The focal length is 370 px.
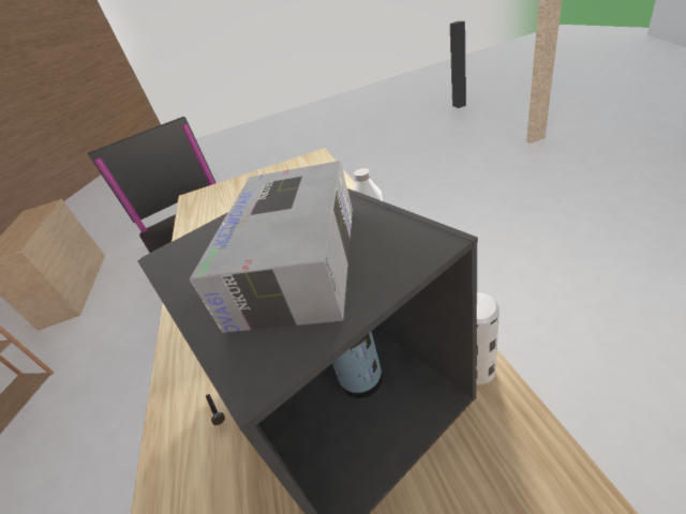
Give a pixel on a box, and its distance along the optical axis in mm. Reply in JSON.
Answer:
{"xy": [280, 252], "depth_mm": 274}

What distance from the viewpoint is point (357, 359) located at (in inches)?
18.54

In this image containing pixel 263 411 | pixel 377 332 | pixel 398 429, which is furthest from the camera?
pixel 377 332

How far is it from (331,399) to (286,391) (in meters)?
0.30

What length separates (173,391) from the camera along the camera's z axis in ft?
2.02

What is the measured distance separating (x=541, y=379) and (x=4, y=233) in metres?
2.73

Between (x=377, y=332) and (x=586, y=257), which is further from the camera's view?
(x=586, y=257)

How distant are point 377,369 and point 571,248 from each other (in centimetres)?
154.3

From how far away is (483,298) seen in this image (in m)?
0.45

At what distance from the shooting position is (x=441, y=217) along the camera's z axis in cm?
209.1

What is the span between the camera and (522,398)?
482 mm

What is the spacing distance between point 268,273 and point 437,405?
1.131 feet

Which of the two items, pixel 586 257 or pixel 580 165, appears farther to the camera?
pixel 580 165

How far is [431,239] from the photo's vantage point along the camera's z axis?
34.8cm

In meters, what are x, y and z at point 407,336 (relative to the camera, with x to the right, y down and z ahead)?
(0.095, 0.118, 0.542)

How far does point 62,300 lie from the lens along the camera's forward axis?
6.608 feet

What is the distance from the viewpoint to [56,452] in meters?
1.41

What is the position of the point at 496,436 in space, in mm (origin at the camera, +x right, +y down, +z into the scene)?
(189, 221, 453)
